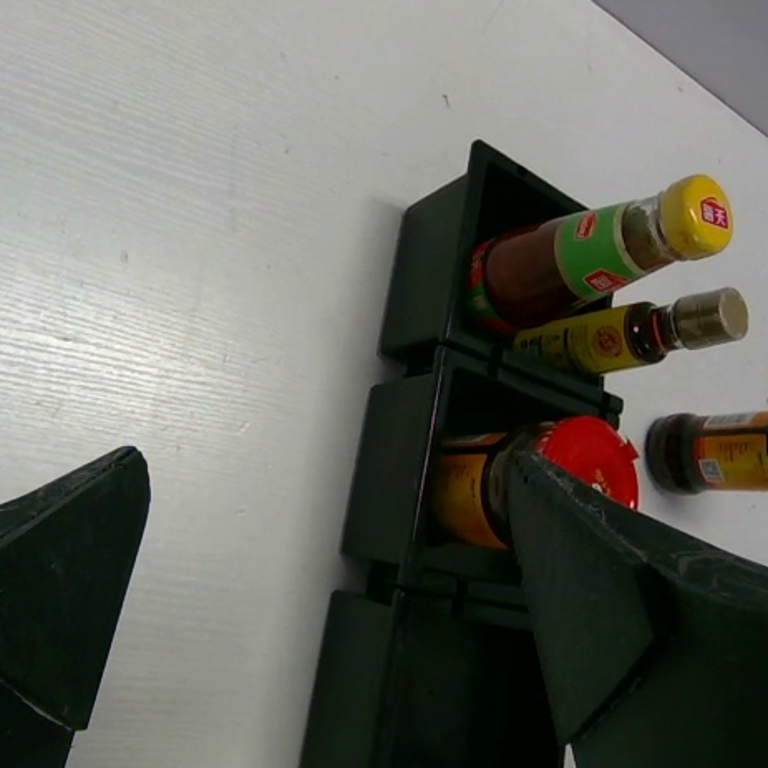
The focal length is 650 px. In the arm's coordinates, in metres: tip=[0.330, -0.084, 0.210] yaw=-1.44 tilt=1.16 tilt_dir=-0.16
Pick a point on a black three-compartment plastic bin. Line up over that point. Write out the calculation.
Black three-compartment plastic bin: at (430, 694)
Spot straight below the gripper: (118, 487)
Error right in the picture: about 0.189 m
Error up in the picture: about -0.119 m
Picture right, in the arm's axes = (cos(yaw), sin(yaw)) = (cos(-1.44), sin(-1.44)) = (0.130, -0.991)
Picture up, in the arm's axes = (-sin(yaw), cos(yaw)) = (0.991, 0.130)
Move = error right * picture right + error up * picture up = 0.189 * (0.130, -0.991) + (-0.119) * (0.991, 0.130) = (-0.093, -0.203) m
Target = tip + move = (0.330, -0.084) + (-0.093, -0.203) = (0.237, -0.287) m
Distance to move = sqrt((-0.093)^2 + (-0.203)^2) = 0.223 m
Lined up before moving (within 0.02 m)? 0.223 >= 0.02, so no
